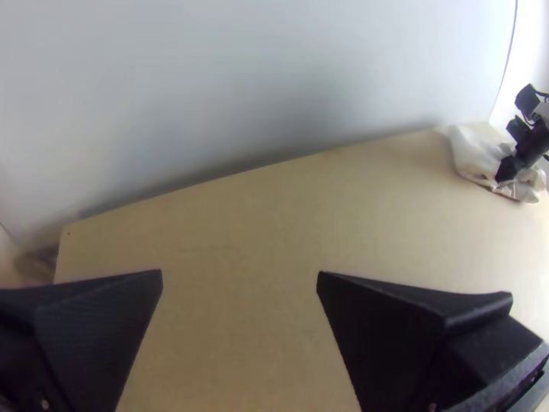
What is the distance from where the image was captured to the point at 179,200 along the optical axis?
46.4 centimetres

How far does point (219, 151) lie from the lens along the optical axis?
573mm

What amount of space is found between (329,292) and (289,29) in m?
0.48

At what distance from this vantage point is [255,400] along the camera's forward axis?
258 mm

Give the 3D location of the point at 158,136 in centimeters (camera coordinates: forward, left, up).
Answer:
(49.2, 23.5, 14.7)

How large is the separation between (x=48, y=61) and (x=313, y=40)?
1.649 ft

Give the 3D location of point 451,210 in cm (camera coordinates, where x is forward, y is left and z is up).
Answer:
(41.9, -33.9, -0.6)

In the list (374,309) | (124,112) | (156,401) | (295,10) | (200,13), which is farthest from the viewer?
(124,112)

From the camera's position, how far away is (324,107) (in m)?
0.57

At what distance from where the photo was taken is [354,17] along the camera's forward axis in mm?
416

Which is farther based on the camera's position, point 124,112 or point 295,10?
point 124,112

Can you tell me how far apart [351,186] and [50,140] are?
62.1cm

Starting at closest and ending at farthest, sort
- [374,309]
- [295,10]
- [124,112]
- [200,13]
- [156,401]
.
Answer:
[374,309] < [156,401] < [200,13] < [295,10] < [124,112]

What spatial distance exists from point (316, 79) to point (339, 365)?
51.5cm

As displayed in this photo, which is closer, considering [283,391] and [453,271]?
[283,391]

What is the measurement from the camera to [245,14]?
36.6 cm

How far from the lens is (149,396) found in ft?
0.83

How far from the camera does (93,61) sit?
0.33 m

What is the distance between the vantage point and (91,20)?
0.27 m

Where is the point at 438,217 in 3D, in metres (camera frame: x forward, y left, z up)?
(0.412, -0.299, -0.018)

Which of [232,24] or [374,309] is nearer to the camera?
[374,309]

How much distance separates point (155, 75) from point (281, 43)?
241 mm

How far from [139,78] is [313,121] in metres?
0.39
